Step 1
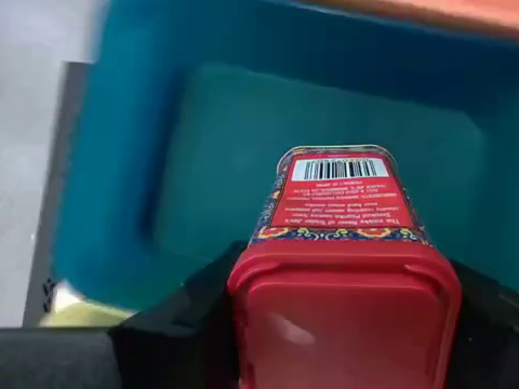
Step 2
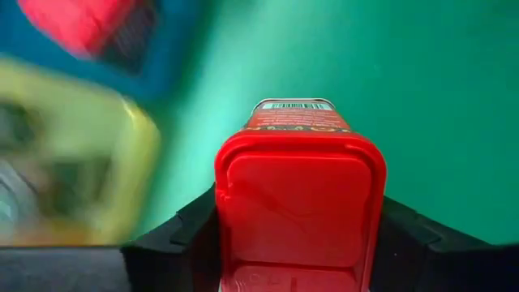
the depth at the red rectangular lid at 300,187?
0.072 m from the camera.
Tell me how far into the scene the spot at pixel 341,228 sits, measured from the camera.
The camera is 0.075 m from the spot at pixel 341,228.
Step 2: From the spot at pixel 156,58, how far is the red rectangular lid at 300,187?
Roughly 0.179 m in a straight line.
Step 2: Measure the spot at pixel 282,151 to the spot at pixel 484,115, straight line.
Just about 0.269 m.
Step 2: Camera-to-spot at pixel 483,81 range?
That's 0.243 m.
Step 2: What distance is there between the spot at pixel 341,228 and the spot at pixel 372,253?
That's roughly 0.015 m.
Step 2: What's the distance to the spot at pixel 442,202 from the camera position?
About 0.245 m.
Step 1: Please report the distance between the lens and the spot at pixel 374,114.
Depth: 0.185 m.
